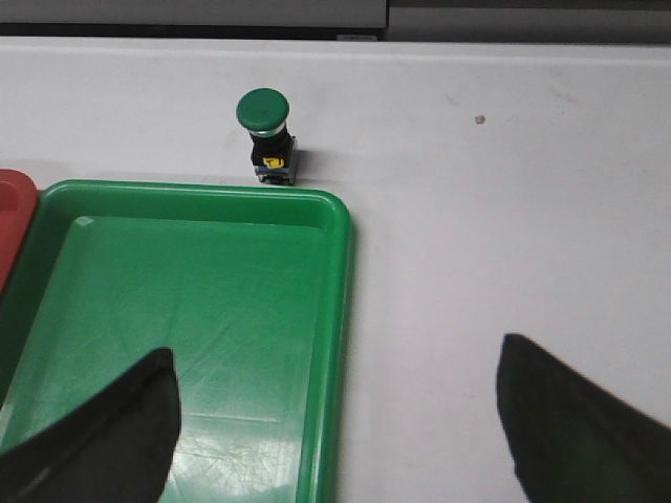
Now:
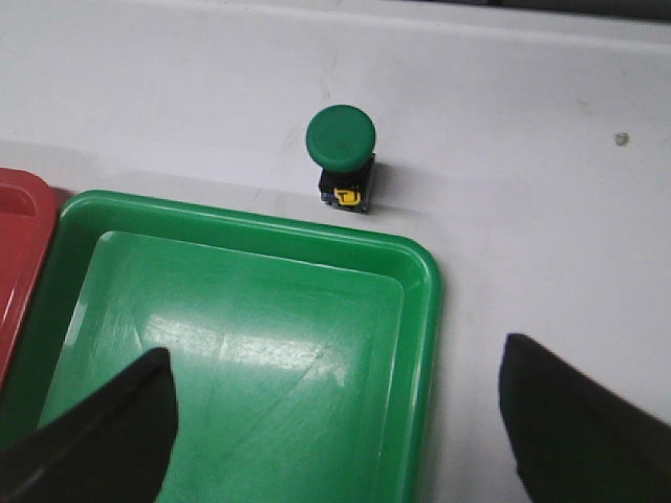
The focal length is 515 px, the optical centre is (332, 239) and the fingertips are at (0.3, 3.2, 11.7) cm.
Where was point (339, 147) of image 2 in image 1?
[261, 114]
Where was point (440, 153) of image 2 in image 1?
[348, 139]
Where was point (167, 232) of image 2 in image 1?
[129, 210]
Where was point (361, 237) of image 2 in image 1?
[286, 193]
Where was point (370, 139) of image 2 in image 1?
[285, 107]
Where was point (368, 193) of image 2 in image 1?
[293, 169]
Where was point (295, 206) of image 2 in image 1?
[235, 182]
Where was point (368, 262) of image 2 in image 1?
[294, 216]
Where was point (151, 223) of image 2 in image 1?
[116, 204]
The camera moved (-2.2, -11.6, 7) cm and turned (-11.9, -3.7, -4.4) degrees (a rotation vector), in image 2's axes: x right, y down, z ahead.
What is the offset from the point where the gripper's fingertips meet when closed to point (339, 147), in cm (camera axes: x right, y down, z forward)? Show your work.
Match in image 1: (261, 114)
Lens distortion: small
Corrected for the turn = (261, 114) rotated by (11.9, 3.7, 4.4) degrees = (305, -10)
Disparity in y = -10 - 147 = -157 px
Pixels from centre = -10 - 239 = -249 px
Depth = (focal length · move down - pixels from centre · move ahead) / disparity = (515 · (-11.6) - (-249) · 7) / (-157) = (-5974 - (-1743)) / (-157) = -4231 / (-157) = 26.9 cm
Right of the camera = (x - centre x) · depth / focal length = (339 - 332) · 26.9 / 515 = 0.4 cm
Down from the camera = (y - centre y) · depth / focal length = (147 - 239) · 26.9 / 515 = -4.8 cm
From the fingertips = (right, down, depth) - fingertips = (0.4, -4.8, 26.9) - (0.3, 3.2, 11.7) = (0.1, -8.0, 15.2) cm
Between the fingers? no
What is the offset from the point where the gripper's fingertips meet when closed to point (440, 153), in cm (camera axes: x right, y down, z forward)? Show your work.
Match in image 1: (348, 139)
Lens distortion: small
Corrected for the turn = (348, 139) rotated by (11.9, 3.7, 4.4) degrees = (396, 24)
Disparity in y = 24 - 153 = -129 px
Pixels from centre = 24 - 239 = -215 px
Depth = (focal length · move down - pixels from centre · move ahead) / disparity = (515 · (-11.6) - (-215) · 7) / (-129) = (-5974 - (-1505)) / (-129) = -4469 / (-129) = 34.6 cm
Right of the camera = (x - centre x) · depth / focal length = (440 - 332) · 34.6 / 515 = 7.3 cm
Down from the camera = (y - centre y) · depth / focal length = (153 - 239) · 34.6 / 515 = -5.8 cm
From the fingertips = (right, down, depth) - fingertips = (7.3, -5.8, 34.6) - (0.3, 3.2, 11.7) = (7.0, -9.0, 22.9) cm
Between the fingers? no
